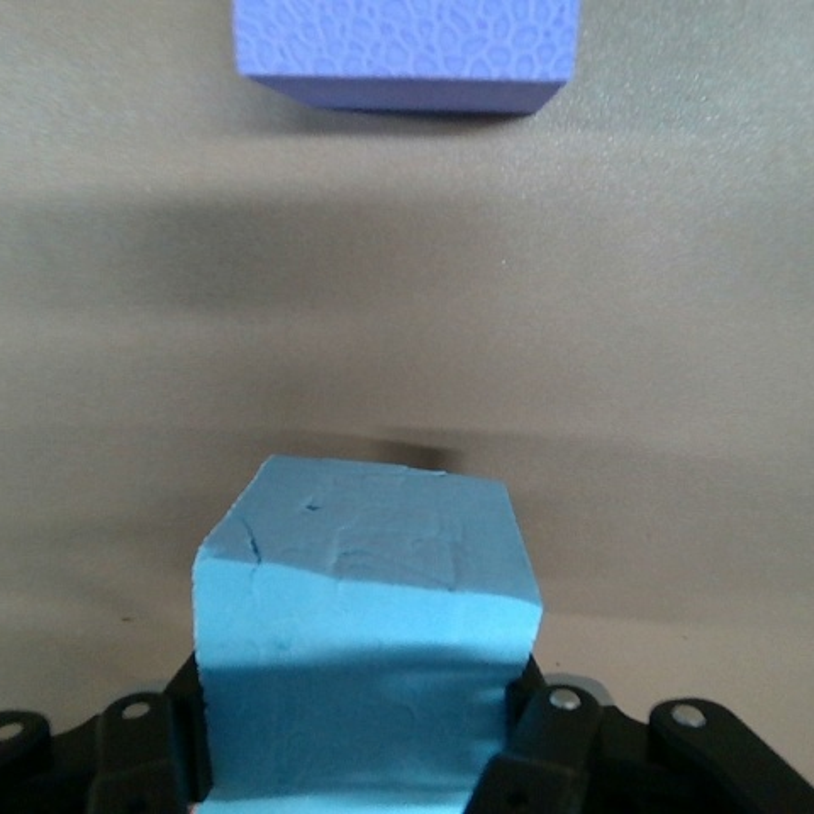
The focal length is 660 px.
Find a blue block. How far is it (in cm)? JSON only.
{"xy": [370, 609], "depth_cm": 11.3}
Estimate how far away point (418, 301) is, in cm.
18.6
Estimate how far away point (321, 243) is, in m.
0.18
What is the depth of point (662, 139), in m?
0.17
